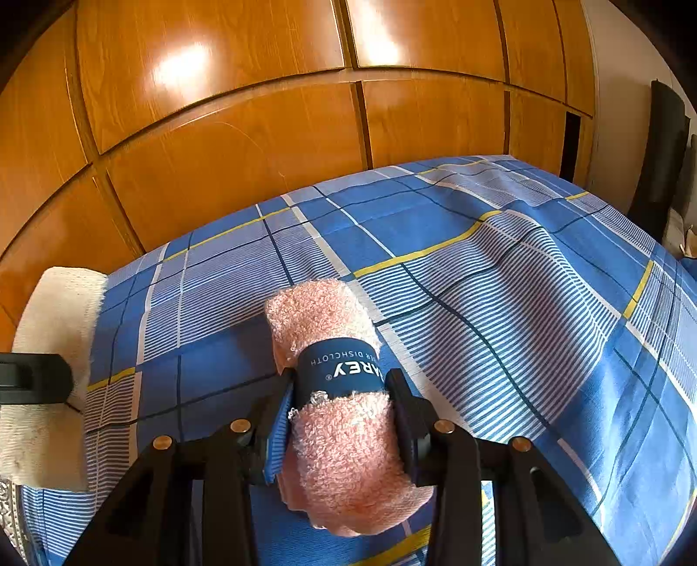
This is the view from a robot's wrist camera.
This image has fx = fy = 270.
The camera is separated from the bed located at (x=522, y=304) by 0.143 m.
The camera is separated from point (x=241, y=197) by 0.344 m.
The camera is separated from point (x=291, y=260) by 0.219 m.
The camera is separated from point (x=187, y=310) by 0.193 m.
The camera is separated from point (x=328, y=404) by 0.090 m.
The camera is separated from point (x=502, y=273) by 0.167 m.
